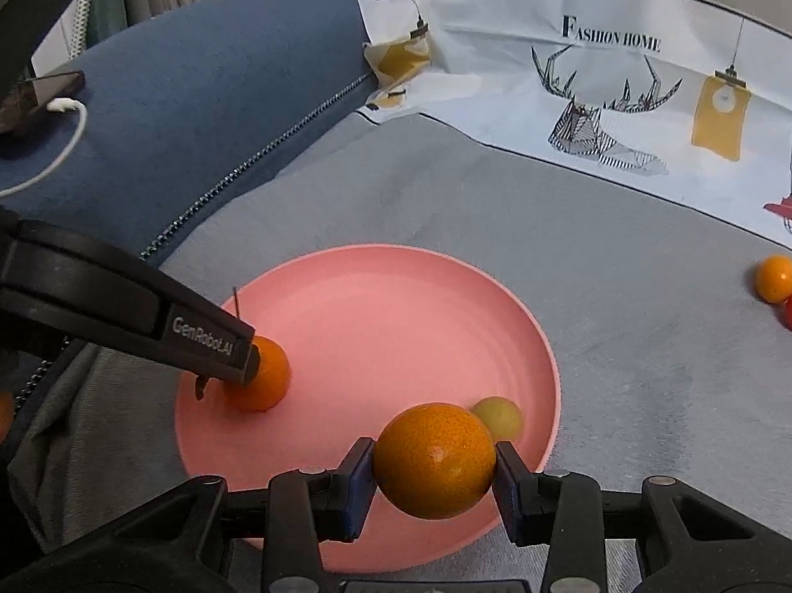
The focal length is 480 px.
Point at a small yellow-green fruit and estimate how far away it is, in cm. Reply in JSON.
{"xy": [502, 414], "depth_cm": 22.6}
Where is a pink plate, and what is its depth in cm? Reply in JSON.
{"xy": [377, 302], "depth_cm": 28.9}
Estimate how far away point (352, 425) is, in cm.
24.2
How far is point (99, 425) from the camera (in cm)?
21.8
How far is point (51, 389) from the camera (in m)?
0.220
